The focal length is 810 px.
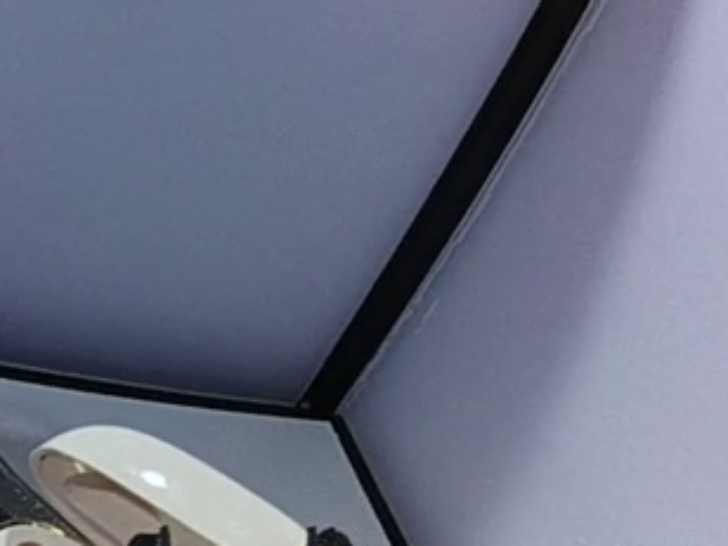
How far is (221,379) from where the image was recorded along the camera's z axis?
2.741 feet

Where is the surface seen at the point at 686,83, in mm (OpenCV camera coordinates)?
(266, -144, 613)

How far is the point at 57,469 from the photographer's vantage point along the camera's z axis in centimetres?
11.5

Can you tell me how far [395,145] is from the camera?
0.74 m

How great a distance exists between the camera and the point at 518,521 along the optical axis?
67.6cm

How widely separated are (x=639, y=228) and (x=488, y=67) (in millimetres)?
214

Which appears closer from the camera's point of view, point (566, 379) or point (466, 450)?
point (566, 379)

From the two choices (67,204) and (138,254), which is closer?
(67,204)

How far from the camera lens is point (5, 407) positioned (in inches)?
24.68

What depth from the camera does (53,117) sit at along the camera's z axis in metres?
0.58

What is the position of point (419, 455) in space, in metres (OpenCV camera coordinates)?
(0.058, 0.181, 0.796)

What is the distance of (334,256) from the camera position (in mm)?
795

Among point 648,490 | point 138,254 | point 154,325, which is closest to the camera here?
point 648,490

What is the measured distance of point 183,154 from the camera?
2.146 feet

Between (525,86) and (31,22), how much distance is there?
1.462 feet

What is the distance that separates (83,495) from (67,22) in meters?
0.51

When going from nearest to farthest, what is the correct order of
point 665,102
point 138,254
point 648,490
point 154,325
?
point 648,490, point 665,102, point 138,254, point 154,325

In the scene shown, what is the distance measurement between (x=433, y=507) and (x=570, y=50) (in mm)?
447

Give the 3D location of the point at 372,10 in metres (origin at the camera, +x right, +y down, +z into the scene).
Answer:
(0.010, -0.215, 0.645)

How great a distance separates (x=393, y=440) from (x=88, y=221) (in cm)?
38.3

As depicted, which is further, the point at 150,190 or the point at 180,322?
the point at 180,322

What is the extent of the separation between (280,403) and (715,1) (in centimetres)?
60.3

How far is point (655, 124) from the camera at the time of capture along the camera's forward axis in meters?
0.63
